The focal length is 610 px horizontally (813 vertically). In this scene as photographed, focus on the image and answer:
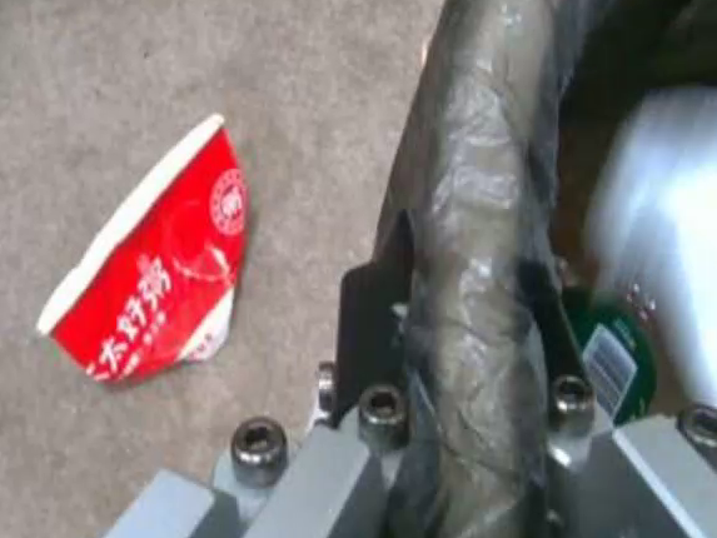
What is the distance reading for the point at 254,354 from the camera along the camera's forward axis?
468 mm

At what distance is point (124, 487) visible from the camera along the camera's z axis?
0.417 meters

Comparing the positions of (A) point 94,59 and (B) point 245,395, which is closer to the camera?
(B) point 245,395

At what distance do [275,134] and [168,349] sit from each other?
190mm

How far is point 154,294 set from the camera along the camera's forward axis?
0.439 meters

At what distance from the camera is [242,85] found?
0.586 m

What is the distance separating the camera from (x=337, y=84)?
0.599 metres

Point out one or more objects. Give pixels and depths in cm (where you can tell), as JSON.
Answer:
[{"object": "crushed red-and-white paper cup", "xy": [155, 267], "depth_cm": 43.6}, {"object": "barcode label", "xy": [615, 360]}]

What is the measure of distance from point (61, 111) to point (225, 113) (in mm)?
145

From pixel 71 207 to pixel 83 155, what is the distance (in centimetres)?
4.2

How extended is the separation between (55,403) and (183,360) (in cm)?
9.0

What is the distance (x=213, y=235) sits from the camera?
46.1 centimetres

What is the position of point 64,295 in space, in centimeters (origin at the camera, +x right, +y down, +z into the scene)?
(-18.9, 1.3, 39.4)

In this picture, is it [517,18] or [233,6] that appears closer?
[517,18]

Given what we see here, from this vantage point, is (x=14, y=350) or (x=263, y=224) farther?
(x=263, y=224)

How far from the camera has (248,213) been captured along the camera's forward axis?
52.3 cm

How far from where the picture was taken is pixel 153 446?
0.431 metres

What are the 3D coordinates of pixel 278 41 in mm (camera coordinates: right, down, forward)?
(-80, -171, 617)
